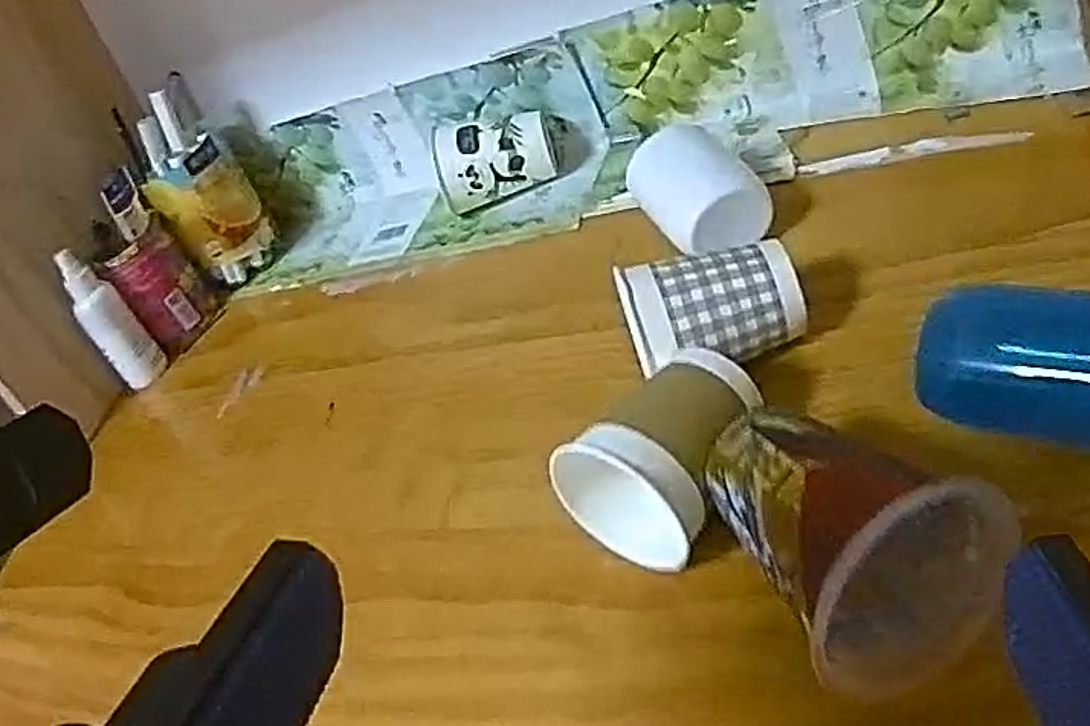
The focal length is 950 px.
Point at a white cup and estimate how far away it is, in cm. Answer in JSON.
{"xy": [690, 182], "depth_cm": 54.8}
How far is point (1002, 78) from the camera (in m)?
0.61
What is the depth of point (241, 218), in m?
0.74
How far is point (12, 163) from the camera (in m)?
0.61
